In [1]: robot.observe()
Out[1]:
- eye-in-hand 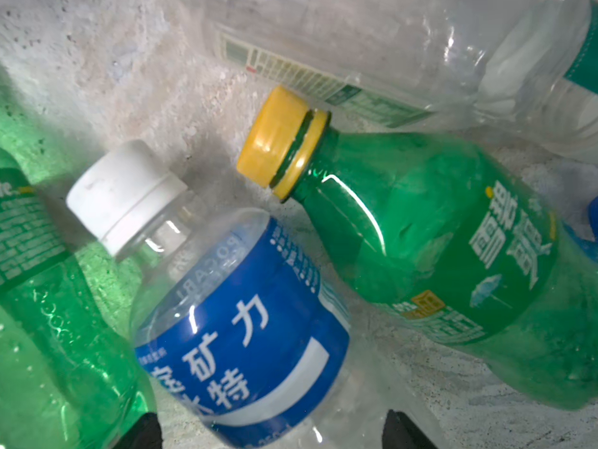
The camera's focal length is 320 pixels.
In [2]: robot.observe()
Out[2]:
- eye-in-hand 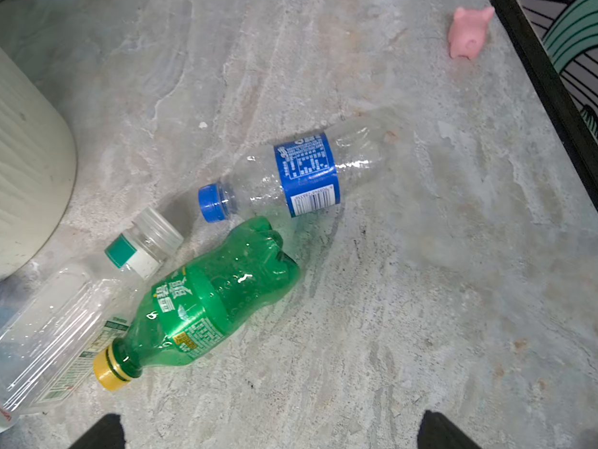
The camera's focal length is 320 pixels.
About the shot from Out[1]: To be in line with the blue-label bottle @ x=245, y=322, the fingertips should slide 0.5 cm left.
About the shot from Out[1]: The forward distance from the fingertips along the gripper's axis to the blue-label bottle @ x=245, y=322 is 0.5 cm.
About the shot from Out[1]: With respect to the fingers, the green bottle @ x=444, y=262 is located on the right.
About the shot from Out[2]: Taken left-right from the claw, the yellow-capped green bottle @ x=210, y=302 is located 3.7 cm left.
